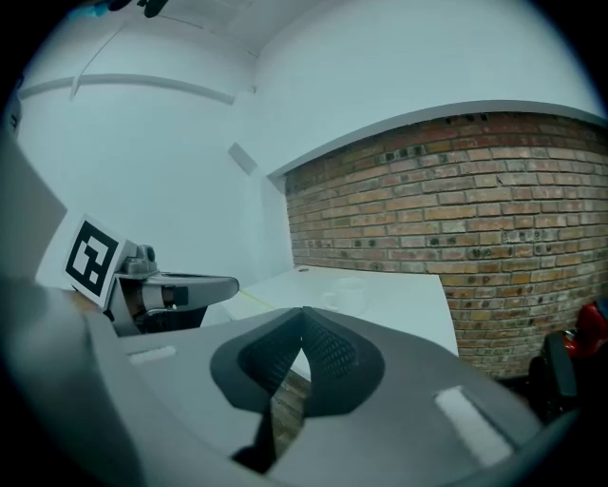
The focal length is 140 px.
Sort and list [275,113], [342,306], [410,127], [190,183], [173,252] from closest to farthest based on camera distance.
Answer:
[342,306]
[410,127]
[173,252]
[190,183]
[275,113]

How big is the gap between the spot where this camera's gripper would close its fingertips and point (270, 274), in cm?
89.0

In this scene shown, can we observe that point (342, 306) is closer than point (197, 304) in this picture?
No

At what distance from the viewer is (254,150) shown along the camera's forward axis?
2.880 ft

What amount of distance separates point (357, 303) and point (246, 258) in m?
0.809

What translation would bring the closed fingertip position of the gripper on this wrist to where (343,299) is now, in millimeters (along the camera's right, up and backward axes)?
(116, -109, -273)

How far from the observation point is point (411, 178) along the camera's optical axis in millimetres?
531

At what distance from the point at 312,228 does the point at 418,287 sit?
0.672 metres

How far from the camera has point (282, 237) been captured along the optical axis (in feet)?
3.383

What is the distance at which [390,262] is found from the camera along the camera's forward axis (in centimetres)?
64.2

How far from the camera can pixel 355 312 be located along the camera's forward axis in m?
0.374

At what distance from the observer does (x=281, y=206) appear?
103.5 centimetres

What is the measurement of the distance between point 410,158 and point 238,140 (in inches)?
42.78

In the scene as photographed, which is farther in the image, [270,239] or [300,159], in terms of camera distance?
[270,239]

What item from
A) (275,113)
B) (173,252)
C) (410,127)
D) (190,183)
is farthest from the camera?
(275,113)

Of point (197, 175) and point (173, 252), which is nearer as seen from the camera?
point (173, 252)

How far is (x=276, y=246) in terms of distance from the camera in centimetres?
99.3

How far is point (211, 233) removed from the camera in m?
0.805

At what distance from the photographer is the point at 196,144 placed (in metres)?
0.712

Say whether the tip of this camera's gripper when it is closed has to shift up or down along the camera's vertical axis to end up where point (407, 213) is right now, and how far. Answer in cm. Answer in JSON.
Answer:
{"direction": "up", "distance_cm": 18.1}

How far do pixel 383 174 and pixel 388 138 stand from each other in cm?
19.0

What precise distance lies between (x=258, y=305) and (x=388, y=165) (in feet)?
2.770

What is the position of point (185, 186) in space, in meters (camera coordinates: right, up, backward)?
(-0.718, 0.330, -0.693)

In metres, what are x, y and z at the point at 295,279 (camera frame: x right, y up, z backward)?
(-0.046, -0.203, -0.757)

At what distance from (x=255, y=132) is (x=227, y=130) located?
0.230 metres

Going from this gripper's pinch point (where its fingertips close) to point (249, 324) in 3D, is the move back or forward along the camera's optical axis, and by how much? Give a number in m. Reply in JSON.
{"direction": "back", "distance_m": 0.030}

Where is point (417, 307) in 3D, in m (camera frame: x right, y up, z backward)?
(0.339, -0.198, -0.342)
